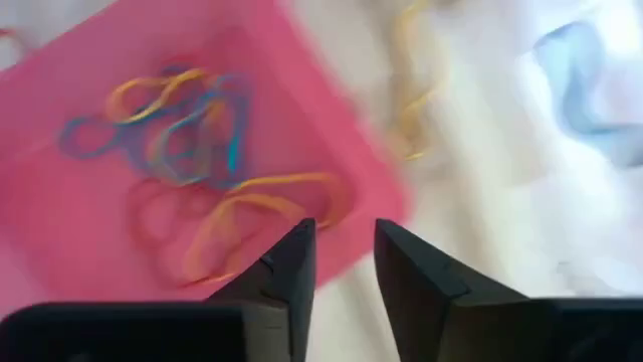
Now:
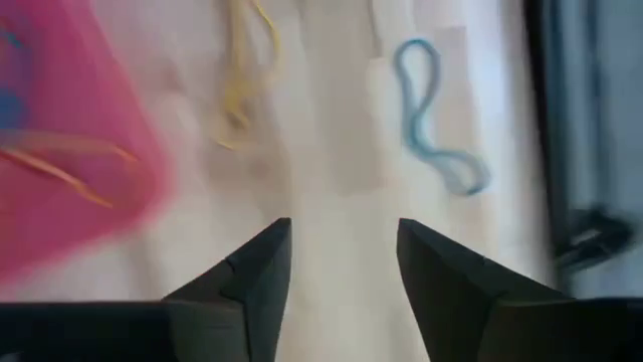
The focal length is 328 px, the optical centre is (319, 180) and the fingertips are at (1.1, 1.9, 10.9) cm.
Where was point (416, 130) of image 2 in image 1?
[572, 111]
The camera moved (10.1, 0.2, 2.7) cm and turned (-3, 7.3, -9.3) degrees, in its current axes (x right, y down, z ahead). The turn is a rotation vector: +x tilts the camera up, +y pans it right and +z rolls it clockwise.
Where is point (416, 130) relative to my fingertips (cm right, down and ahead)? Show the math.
In image 1: (572, 111)
Lens distortion: small
Corrected for the turn = (572, 111) rotated by (3, -7.3, 9.3) degrees = (521, 135)
Disparity in x = 521 − 416 = 105 px
Pixels from centre = 521 − 319 = 202 px
Depth = (focal length × move right − pixels from centre × move ahead) ÷ disparity = (328 × 10.1 − 202 × 2.7) ÷ 105 = (3312.8 − 545.4) ÷ 105 = 2767.4 ÷ 105 = 26.4 cm
Right of the camera = (x − centre x) × depth ÷ focal length = (416 − 319) × 26.4 ÷ 328 = 7.8 cm
Down from the camera = (y − centre y) × depth ÷ focal length = (130 − 180) × 26.4 ÷ 328 = -4.0 cm
From the fingertips = (right, down, depth) − fingertips = (7.8, -4.0, 26.4) − (1.1, 1.9, 10.9) = (6.7, -5.9, 15.5) cm
Would closing now pinch that exact spot? no
